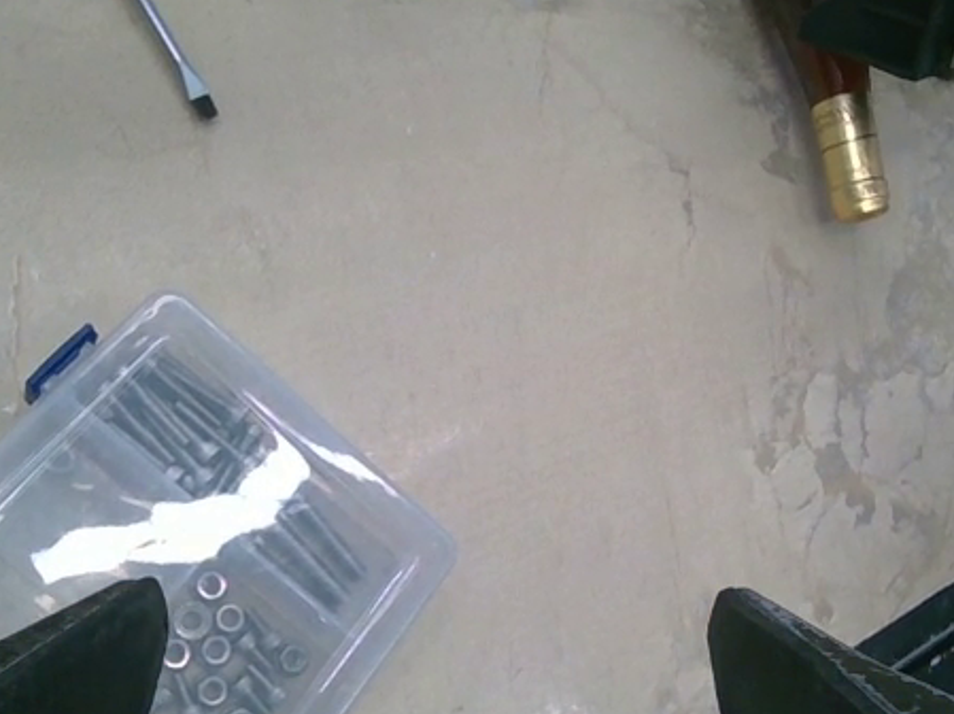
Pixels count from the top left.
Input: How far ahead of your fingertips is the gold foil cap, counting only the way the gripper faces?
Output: 0.37 meters
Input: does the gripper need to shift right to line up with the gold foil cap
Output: yes
